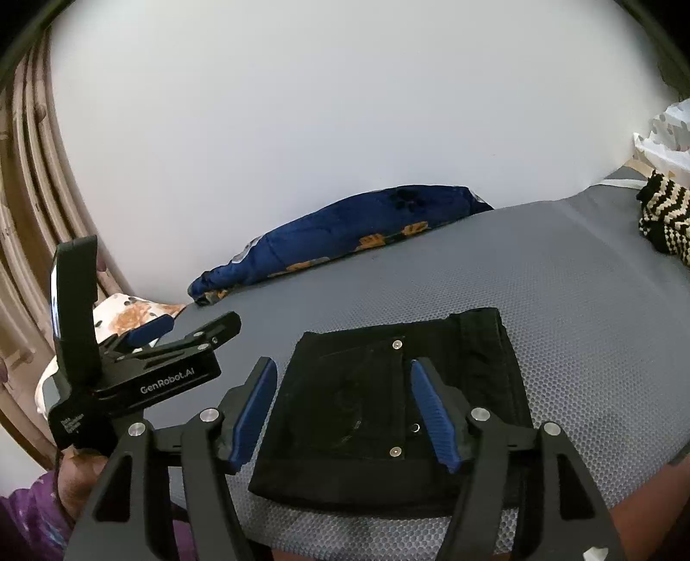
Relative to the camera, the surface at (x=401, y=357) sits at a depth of 0.253m.
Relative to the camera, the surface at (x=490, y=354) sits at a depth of 0.208m.
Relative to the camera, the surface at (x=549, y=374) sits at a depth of 0.207m.
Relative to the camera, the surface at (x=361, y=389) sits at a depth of 0.246m.
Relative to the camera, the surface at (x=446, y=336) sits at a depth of 0.242m.
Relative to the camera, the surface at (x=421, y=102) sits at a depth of 0.478m.
